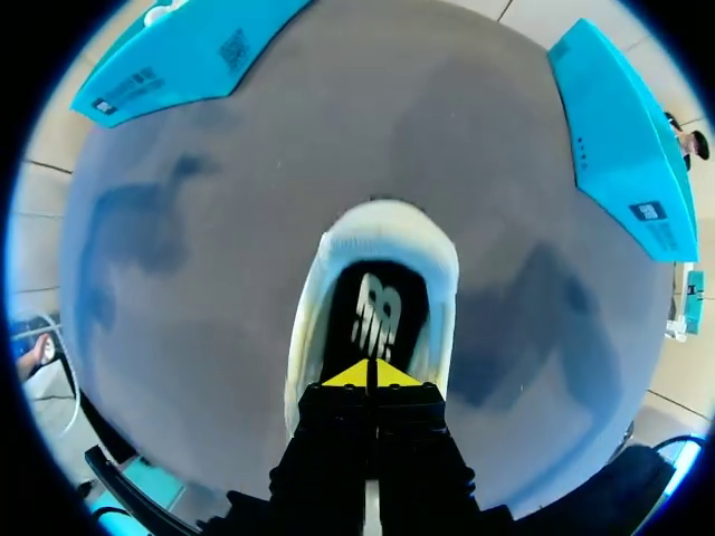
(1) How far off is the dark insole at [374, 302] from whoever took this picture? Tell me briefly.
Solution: Seen from the camera, the dark insole at [374, 302] lies at a depth of 12.8 cm.
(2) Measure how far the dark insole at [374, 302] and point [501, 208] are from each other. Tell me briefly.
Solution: The actual distance between the dark insole at [374, 302] and point [501, 208] is close to 14.8 cm.
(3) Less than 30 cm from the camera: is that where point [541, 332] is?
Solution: yes
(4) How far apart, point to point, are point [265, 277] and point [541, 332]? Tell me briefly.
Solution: The distance of point [265, 277] from point [541, 332] is about 26.8 cm.
